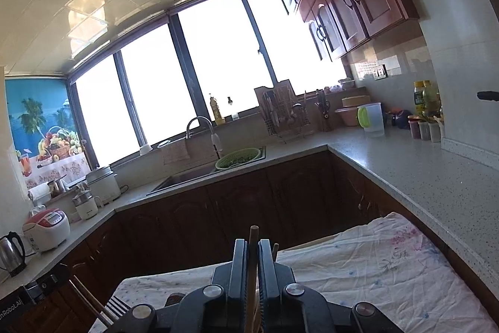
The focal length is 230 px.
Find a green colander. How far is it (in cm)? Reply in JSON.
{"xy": [243, 155], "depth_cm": 149.2}
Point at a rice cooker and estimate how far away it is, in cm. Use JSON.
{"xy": [100, 180], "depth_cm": 160.5}
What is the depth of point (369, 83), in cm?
142.2
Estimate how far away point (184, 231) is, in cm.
139.4
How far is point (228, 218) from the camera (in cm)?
134.2
